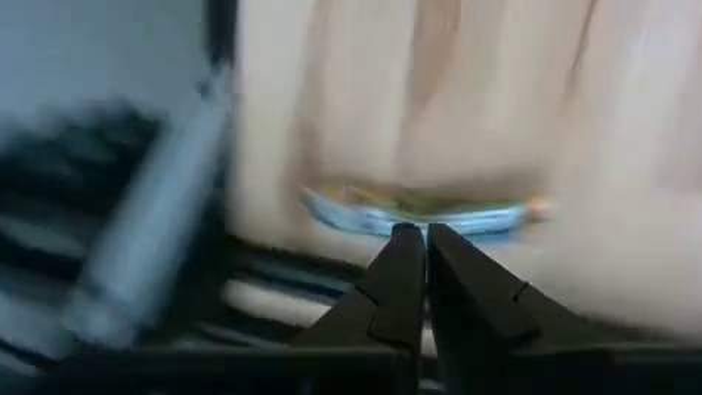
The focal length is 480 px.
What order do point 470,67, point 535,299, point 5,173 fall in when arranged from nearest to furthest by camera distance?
point 535,299 → point 470,67 → point 5,173

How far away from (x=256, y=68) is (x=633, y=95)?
19.6 cm

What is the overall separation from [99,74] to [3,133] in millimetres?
93

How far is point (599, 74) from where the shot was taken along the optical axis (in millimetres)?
220

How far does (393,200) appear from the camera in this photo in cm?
26.1

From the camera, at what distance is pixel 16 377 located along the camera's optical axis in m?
0.38

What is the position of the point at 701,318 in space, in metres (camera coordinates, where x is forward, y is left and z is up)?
(0.247, -0.188, -0.065)

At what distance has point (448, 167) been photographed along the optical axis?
0.844ft

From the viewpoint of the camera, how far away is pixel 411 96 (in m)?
0.25

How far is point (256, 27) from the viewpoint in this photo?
0.26m

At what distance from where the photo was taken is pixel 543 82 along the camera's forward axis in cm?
22.9

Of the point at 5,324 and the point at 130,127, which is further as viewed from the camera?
the point at 5,324

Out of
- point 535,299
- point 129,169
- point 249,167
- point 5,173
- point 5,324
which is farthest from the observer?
point 5,324

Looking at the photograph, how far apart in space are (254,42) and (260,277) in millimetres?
138

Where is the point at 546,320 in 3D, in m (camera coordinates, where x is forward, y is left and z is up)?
(0.064, -0.026, -0.017)

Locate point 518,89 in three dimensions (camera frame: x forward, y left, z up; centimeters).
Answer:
(23.3, -8.4, 5.4)

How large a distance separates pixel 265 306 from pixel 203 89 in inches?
5.40

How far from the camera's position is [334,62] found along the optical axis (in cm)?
25.5

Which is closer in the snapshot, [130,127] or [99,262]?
[99,262]

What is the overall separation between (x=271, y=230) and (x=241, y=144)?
0.06m

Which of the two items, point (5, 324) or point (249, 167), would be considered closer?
point (249, 167)

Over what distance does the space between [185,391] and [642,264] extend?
269mm

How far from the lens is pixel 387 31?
9.50 inches
